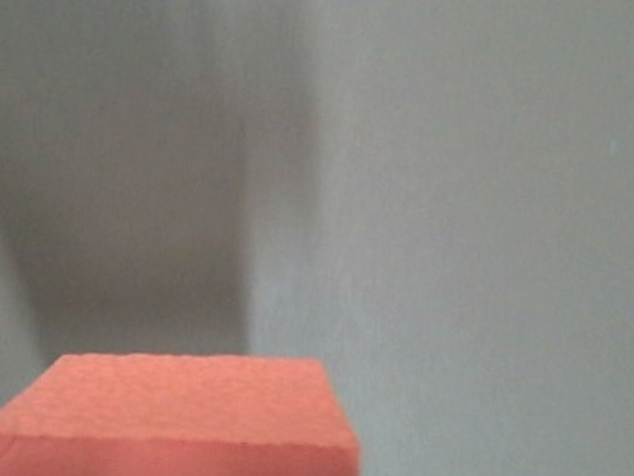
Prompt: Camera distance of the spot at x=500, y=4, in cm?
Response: Roughly 21.4 centimetres.

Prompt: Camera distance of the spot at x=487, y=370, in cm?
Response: Roughly 24.2 centimetres.

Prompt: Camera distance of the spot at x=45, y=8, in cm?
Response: Roughly 19.0 centimetres.

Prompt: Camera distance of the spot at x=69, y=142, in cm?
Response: Roughly 20.0 centimetres.

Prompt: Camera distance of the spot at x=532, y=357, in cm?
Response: Roughly 24.4 centimetres.

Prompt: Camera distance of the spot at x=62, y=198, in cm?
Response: Roughly 20.3 centimetres.

